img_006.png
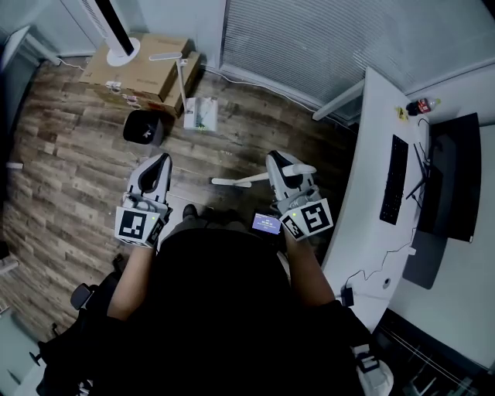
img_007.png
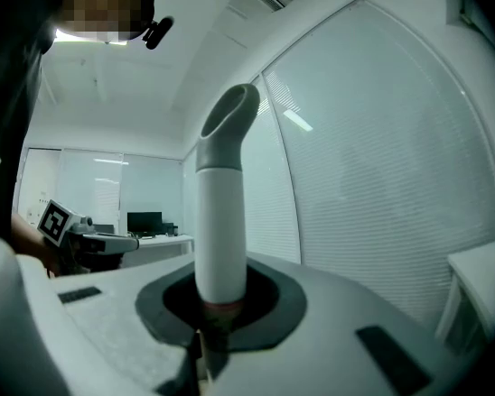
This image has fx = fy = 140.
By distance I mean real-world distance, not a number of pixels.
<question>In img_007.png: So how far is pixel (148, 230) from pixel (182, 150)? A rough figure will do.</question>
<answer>That's roughly 1.8m.</answer>
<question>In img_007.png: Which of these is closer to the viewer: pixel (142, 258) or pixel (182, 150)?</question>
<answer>Looks like pixel (142, 258).</answer>
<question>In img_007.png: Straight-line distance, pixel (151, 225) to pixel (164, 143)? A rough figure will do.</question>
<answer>Around 1.7m, point to point.</answer>
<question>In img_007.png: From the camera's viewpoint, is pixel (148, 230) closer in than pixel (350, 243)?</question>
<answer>Nope</answer>
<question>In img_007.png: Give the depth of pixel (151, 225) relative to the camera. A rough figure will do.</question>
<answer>It's 2.1m away.</answer>
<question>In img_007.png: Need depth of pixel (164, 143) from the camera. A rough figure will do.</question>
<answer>Somewhere near 2.4m.</answer>
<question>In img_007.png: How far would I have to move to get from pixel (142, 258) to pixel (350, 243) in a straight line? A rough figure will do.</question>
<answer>I get 2.9m.</answer>
